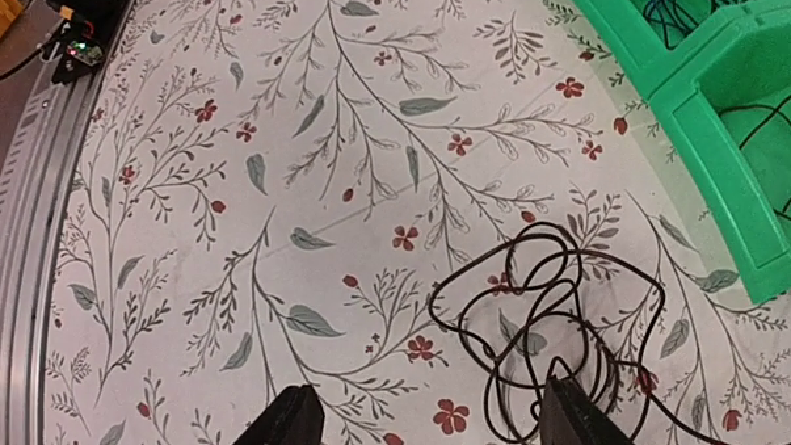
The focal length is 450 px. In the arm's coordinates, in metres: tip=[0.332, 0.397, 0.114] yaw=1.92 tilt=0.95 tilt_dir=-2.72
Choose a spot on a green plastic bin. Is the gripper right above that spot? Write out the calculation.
Green plastic bin: at (779, 51)
Where the gripper would land: (454, 403)
Offset right in the picture ≈ 0.202 m
Offset up in the picture ≈ 0.150 m
Picture right, in the arm's axes = (cos(yaw), sin(yaw)) = (cos(1.92), sin(1.92)) = (-0.342, 0.940)
Picture up, in the arm's axes = (-sin(yaw), cos(yaw)) = (-0.940, -0.342)
Move = offset right × picture right + offset up × picture up = 0.202 × (-0.342, 0.940) + 0.150 × (-0.940, -0.342) = (-0.210, 0.139) m
New position = tip + move = (0.332, 0.397) + (-0.210, 0.139) = (0.122, 0.536) m
Length of the move = √((-0.210)² + 0.139²) = 0.252 m
Lined up (within 0.02 m)? 0.252 ≥ 0.02, so no
